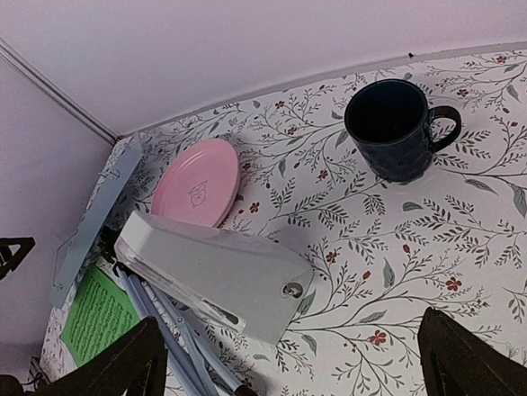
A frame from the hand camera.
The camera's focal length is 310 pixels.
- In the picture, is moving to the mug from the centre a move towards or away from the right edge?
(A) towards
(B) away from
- A
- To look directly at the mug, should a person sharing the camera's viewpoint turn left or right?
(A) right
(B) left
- A
